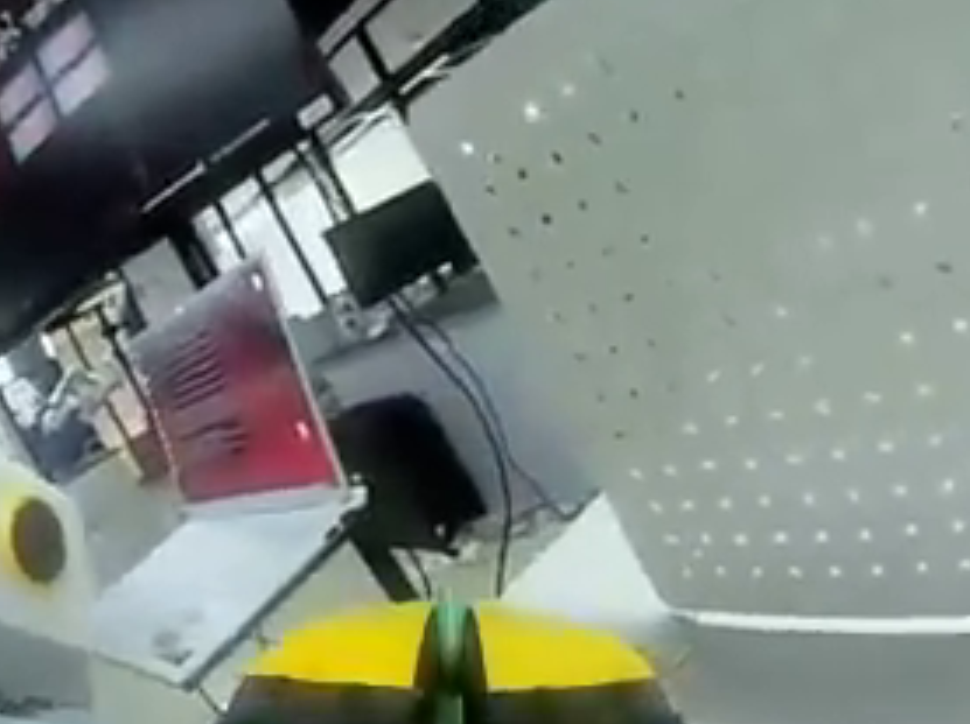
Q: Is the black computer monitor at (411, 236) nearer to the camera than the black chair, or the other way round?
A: The black chair.
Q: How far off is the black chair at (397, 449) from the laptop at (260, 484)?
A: Approx. 1.823 m.
